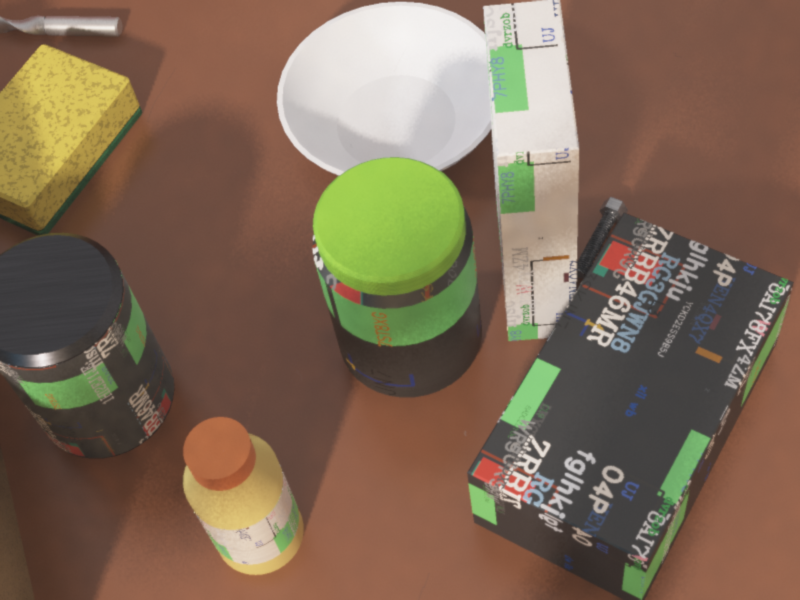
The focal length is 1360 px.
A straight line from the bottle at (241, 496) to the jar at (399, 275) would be 0.12 m long.
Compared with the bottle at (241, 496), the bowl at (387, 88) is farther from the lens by 0.21 m.
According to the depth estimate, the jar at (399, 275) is 0.62 m from the camera.
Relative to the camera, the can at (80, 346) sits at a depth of 0.63 m.
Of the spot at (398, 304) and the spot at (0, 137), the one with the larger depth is the spot at (0, 137).
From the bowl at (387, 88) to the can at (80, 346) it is 0.28 m.
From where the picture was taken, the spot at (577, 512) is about 0.61 m away.
